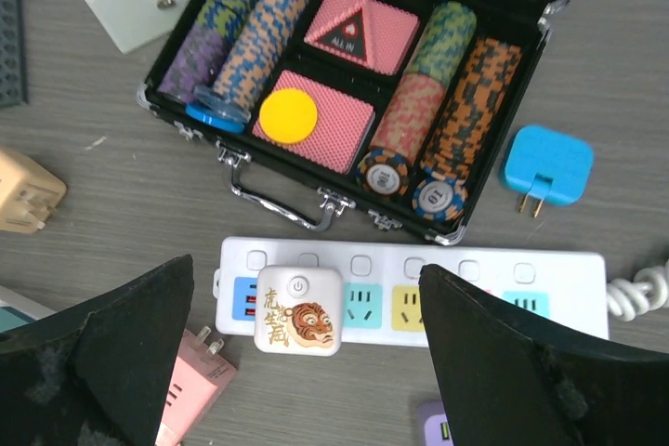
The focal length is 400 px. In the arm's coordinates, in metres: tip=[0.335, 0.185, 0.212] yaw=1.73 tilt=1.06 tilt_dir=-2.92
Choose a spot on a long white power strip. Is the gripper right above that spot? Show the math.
Long white power strip: at (549, 281)
Going straight down, the gripper lands at: (325, 281)
Offset right in the picture ≈ 0.169 m
Offset up in the picture ≈ 0.003 m
Picture right, in the arm's axes = (cos(yaw), sin(yaw)) = (cos(1.73), sin(1.73)) = (-0.159, 0.987)
Picture up, in the arm's axes = (-sin(yaw), cos(yaw)) = (-0.987, -0.159)
Move = offset right × picture right + offset up × picture up = 0.169 × (-0.159, 0.987) + 0.003 × (-0.987, -0.159) = (-0.030, 0.166) m
Target = tip + move = (0.335, 0.185) + (-0.030, 0.166) = (0.305, 0.351) m
Length of the move = √((-0.030)² + 0.166²) = 0.169 m
Lined up (within 0.02 m)? 0.169 ≥ 0.02, so no
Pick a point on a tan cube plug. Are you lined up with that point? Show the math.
Tan cube plug: at (2, 188)
Going straight down, the gripper lands at: (325, 281)
Offset right in the picture ≈ -0.266 m
Offset up in the picture ≈ 0.074 m
Picture right, in the arm's axes = (cos(yaw), sin(yaw)) = (cos(1.73), sin(1.73)) = (-0.159, 0.987)
Picture up, in the arm's axes = (-sin(yaw), cos(yaw)) = (-0.987, -0.159)
Move = offset right × picture right + offset up × picture up = -0.266 × (-0.159, 0.987) + 0.074 × (-0.987, -0.159) = (-0.031, -0.274) m
Target = tip + move = (0.335, 0.185) + (-0.031, -0.274) = (0.304, -0.089) m
Length of the move = √((-0.031)² + (-0.274)²) = 0.276 m
Lined up (within 0.02 m)? 0.276 ≥ 0.02, so no
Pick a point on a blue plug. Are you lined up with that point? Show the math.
Blue plug: at (549, 158)
Going straight down, the gripper lands at: (325, 281)
Offset right in the picture ≈ 0.182 m
Offset up in the picture ≈ 0.104 m
Picture right, in the arm's axes = (cos(yaw), sin(yaw)) = (cos(1.73), sin(1.73)) = (-0.159, 0.987)
Picture up, in the arm's axes = (-sin(yaw), cos(yaw)) = (-0.987, -0.159)
Move = offset right × picture right + offset up × picture up = 0.182 × (-0.159, 0.987) + 0.104 × (-0.987, -0.159) = (-0.132, 0.163) m
Target = tip + move = (0.335, 0.185) + (-0.132, 0.163) = (0.203, 0.348) m
Length of the move = √((-0.132)² + 0.163²) = 0.210 m
Lined up (within 0.02 m)? 0.210 ≥ 0.02, so no
